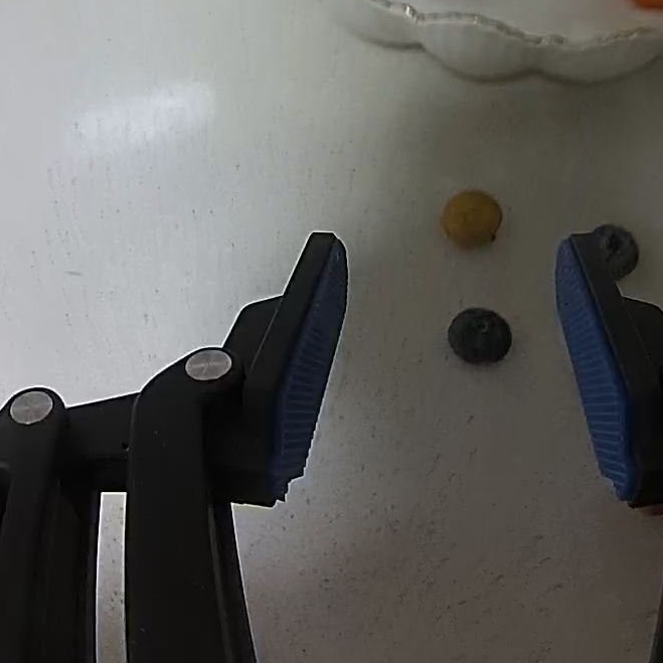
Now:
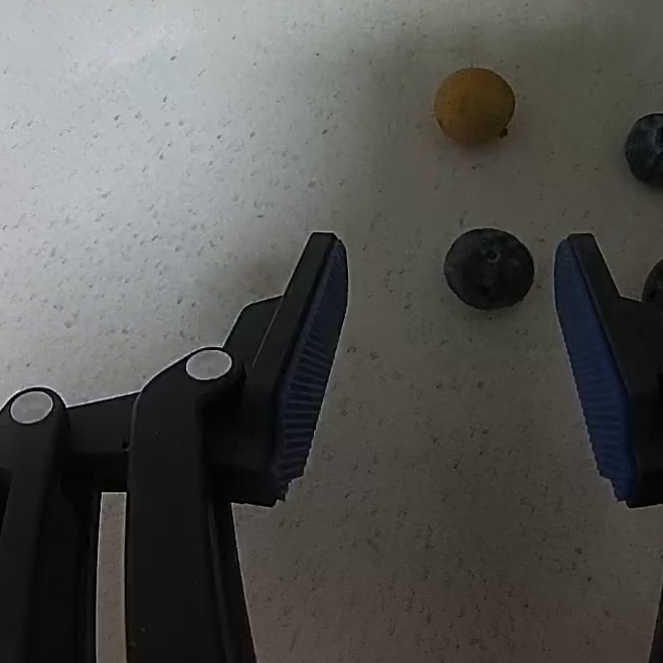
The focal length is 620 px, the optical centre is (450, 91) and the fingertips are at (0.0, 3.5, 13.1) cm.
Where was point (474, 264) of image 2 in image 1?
[468, 333]
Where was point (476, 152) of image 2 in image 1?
[472, 252]
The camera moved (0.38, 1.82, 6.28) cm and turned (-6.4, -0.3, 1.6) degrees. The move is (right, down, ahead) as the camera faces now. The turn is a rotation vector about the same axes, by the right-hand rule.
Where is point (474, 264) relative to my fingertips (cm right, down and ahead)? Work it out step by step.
Same point in image 1: (468, 333)
Lens distortion: small
Corrected for the turn = (468, 333) rotated by (6.4, 0.3, -1.6) degrees = (476, 256)
Shift in y = 256 - 264 = -8 px, too small to triangulate
Depth ~ 14.8 cm
Right of the camera = (x - centre x) * depth / focal length = (474 - 450) * 14.8 / 620 = 0.6 cm
Down from the camera = (y - centre y) * depth / focal length = (264 - 91) * 14.8 / 620 = 4.1 cm
Offset = (right, down, depth) - fingertips = (0.6, 4.1, 14.8) - (0.0, 3.5, 13.1) = (0.6, 0.6, 1.7) cm
Between the fingers? maybe
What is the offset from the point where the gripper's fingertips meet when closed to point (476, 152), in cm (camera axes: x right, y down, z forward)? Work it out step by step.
Same point in image 1: (472, 252)
Lens distortion: too large to triangulate
Depth ~ 18.2 cm
Right of the camera = (x - centre x) * depth / focal length = (476 - 450) * 18.2 / 620 = 0.8 cm
Down from the camera = (y - centre y) * depth / focal length = (152 - 91) * 18.2 / 620 = 1.8 cm
Offset = (right, down, depth) - fingertips = (0.8, 1.8, 18.2) - (0.0, 3.5, 13.1) = (0.8, -1.7, 5.1) cm
Between the fingers? no
